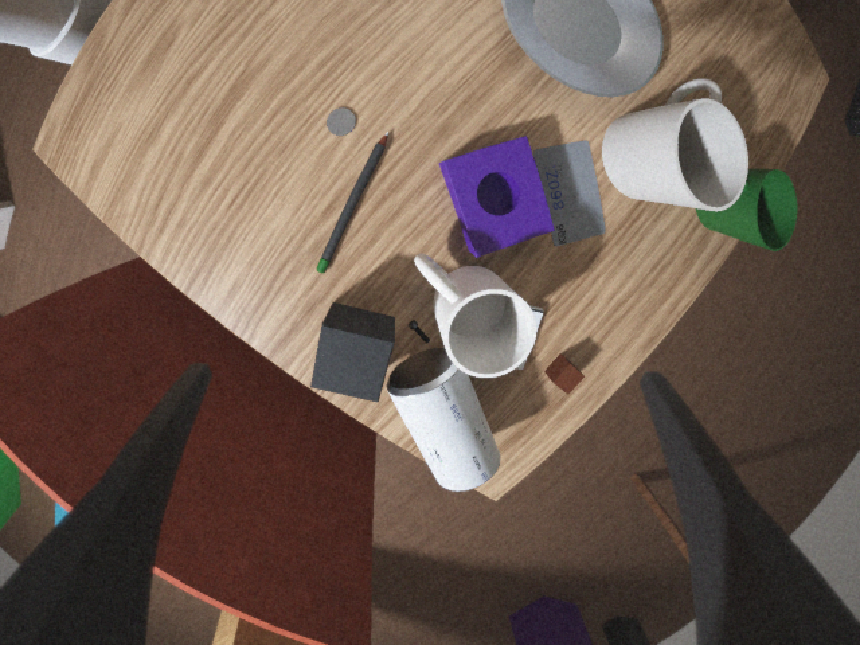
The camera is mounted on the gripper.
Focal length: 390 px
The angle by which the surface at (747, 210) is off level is 89 degrees.
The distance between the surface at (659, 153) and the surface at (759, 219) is 19.0 centimetres.
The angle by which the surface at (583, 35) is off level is 0 degrees.
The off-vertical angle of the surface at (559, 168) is 90 degrees.
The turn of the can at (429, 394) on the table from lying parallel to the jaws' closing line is 67 degrees.
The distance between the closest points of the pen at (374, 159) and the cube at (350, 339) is 2.6 centimetres.
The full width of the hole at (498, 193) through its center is 3.3 centimetres.
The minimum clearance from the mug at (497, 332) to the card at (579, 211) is 5.6 centimetres.
